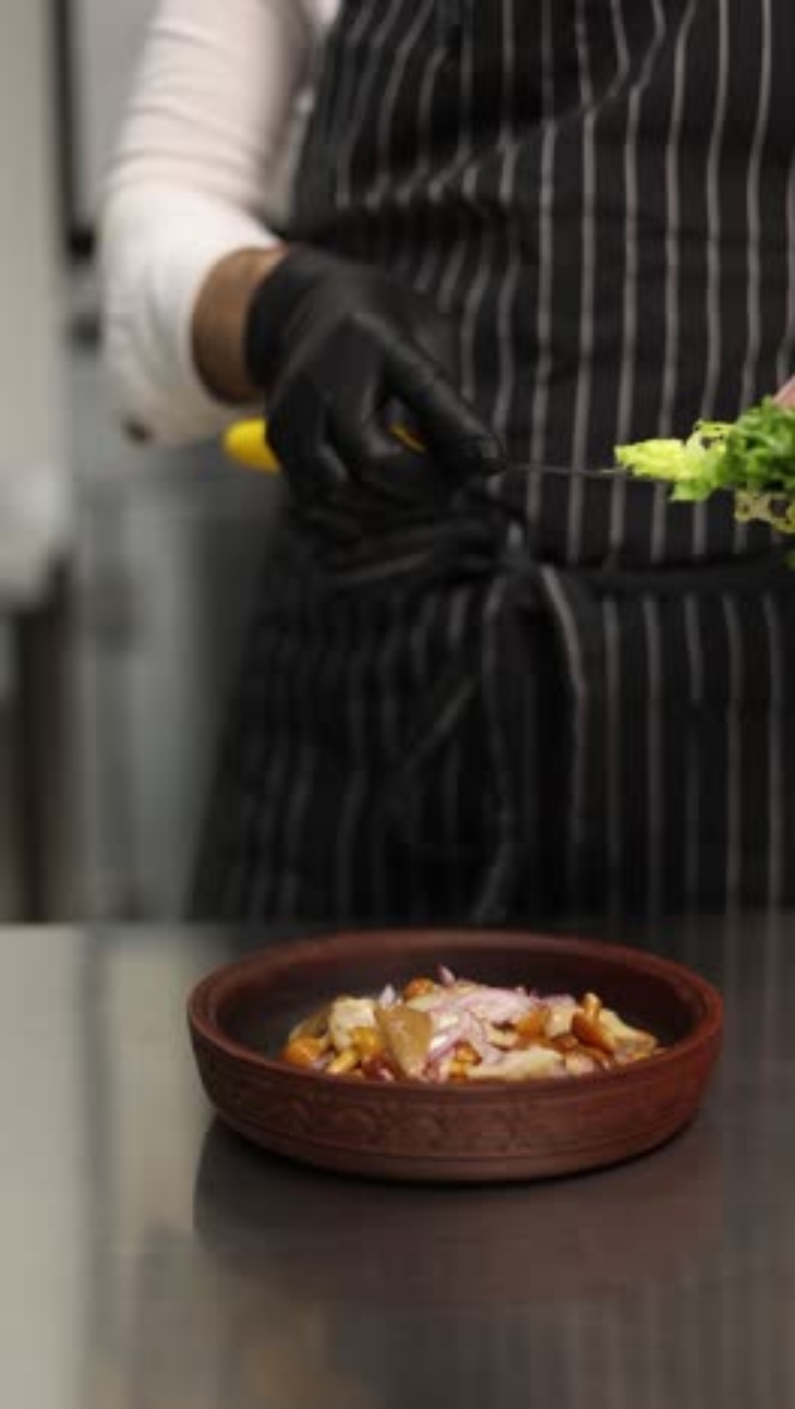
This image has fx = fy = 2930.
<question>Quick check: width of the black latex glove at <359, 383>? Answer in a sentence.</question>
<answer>The estimated width of the black latex glove at <359, 383> is 0.10 m.</answer>
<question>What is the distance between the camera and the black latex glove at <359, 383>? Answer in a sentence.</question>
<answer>Measured from the camera, the black latex glove at <359, 383> is 1.36 m away.</answer>
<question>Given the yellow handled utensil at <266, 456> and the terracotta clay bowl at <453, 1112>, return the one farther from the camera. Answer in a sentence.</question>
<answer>Measured from the camera, the farther of the yellow handled utensil at <266, 456> and the terracotta clay bowl at <453, 1112> is the yellow handled utensil.</answer>
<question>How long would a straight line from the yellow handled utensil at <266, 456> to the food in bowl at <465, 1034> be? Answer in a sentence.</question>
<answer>A straight line from the yellow handled utensil at <266, 456> to the food in bowl at <465, 1034> would be 0.42 m long.</answer>
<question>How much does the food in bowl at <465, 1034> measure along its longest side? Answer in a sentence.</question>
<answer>The object referred to as the food in bowl at <465, 1034> is roughly 0.14 m long.</answer>
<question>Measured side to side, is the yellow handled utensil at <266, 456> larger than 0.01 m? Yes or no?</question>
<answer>yes</answer>
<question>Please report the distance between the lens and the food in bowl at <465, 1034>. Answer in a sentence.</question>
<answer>As far as I can tell, the food in bowl at <465, 1034> is 1.14 m from the camera.</answer>
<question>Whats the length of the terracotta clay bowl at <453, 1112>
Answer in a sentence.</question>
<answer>Measured end to end, the terracotta clay bowl at <453, 1112> is approximately 0.20 m.</answer>
